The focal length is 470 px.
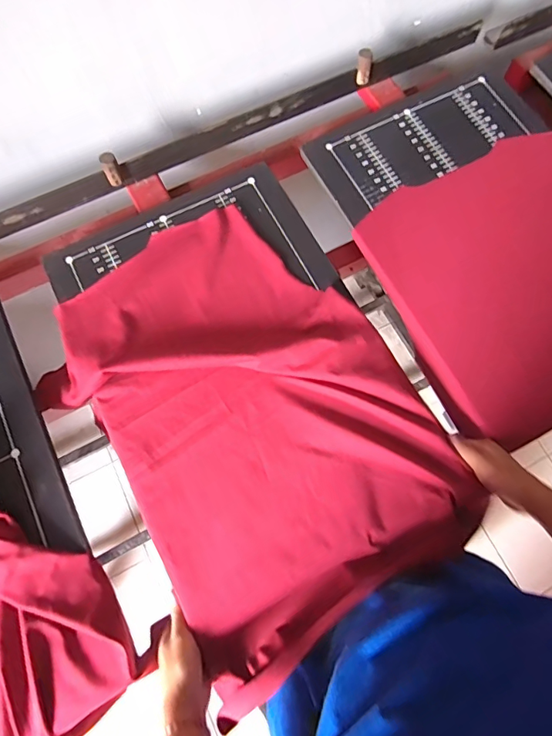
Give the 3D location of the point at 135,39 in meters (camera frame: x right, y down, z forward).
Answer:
(-0.217, -0.507, 0.698)

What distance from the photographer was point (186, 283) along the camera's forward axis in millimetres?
722

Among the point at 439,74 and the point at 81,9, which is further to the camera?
the point at 439,74

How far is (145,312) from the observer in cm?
70.3

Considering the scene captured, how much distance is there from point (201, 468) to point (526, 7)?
130.4cm

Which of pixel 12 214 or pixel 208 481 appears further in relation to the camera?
pixel 12 214

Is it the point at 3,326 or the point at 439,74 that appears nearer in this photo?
the point at 3,326

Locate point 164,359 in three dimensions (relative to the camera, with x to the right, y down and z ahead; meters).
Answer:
(-0.160, -0.013, 0.674)

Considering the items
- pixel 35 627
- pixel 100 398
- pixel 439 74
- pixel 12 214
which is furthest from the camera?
pixel 439 74

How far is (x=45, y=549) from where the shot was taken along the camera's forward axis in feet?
2.00

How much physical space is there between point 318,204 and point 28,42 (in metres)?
0.48

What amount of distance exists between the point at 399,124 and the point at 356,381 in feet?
1.64

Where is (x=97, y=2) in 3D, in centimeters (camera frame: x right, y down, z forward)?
(-24.8, -50.9, 62.8)

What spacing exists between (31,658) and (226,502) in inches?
11.01

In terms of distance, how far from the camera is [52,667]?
57.8cm

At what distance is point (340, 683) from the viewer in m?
0.42

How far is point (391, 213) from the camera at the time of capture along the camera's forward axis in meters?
0.78

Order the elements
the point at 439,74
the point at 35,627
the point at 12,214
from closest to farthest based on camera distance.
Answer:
1. the point at 35,627
2. the point at 12,214
3. the point at 439,74

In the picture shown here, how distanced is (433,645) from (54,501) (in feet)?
1.61

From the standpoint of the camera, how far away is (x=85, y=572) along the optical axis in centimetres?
60.4

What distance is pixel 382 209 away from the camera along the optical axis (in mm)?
770

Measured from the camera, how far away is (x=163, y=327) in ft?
2.28

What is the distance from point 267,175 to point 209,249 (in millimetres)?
172
